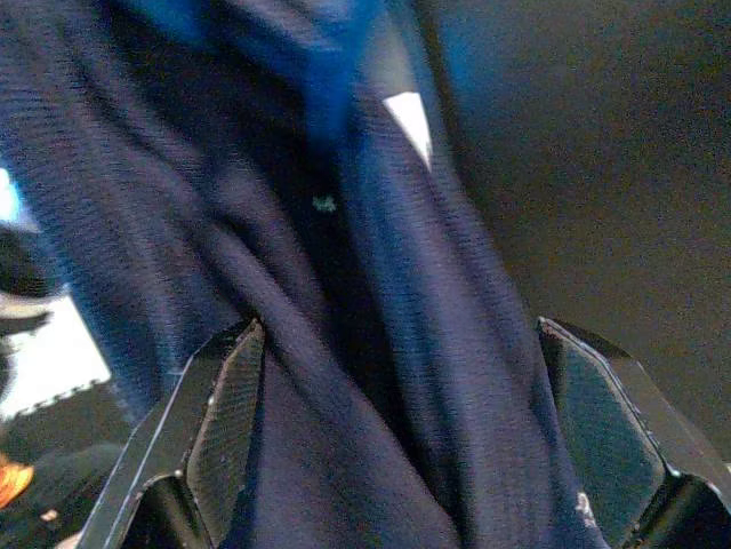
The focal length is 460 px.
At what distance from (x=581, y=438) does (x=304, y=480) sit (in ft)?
0.191

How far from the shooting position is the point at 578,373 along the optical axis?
0.091m

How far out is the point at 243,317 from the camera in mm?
110

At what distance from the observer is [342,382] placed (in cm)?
10.5

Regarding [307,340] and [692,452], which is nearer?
[692,452]

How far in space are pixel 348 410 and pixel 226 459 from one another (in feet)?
0.104

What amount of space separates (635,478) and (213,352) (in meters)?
0.075

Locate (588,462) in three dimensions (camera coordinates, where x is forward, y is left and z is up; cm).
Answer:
(8.3, -4.0, -3.6)

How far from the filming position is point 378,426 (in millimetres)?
105

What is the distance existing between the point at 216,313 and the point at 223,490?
1.71 inches

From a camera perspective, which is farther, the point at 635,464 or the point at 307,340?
the point at 307,340

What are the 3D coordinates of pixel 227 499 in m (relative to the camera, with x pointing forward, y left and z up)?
(0.079, 0.024, -0.040)

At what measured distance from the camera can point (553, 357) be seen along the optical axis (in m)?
0.101

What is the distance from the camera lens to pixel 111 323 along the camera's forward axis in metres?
0.100

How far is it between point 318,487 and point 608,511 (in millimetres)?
58

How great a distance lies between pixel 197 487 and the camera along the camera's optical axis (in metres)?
0.069

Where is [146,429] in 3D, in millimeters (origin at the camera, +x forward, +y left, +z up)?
(73, 35, -26)

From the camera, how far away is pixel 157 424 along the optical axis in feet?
0.240

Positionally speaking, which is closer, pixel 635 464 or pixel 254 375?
pixel 635 464

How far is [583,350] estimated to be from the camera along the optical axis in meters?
0.090

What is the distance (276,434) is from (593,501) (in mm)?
64
